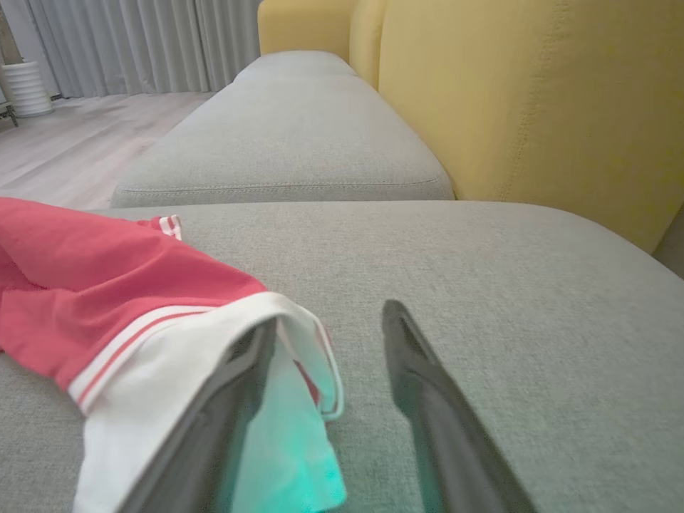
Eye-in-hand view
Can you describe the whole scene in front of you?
A sofa with grey seats and a yellow back fills most of the view, and a red cloth garment with white trim lies on the nearest seat, by the gripper's two dark fingers. A greenish-blue glow falls on the white part of the cloth. In the background there are grey curtains, a pale wood-look floor and a white ribbed pot.
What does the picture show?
It shows a red and white piece of clothing lying on a grey and yellow sofa, with dark gripper fingers close to it.
Give an estimate of the distance between the spot at pixel 121,310 and the yellow backrest at 545,107. (in cm)
51.0 cm
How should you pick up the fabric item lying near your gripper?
Pinch a fold of the soft cloth gently and lift it slowly so it doesn't snag or stretch.
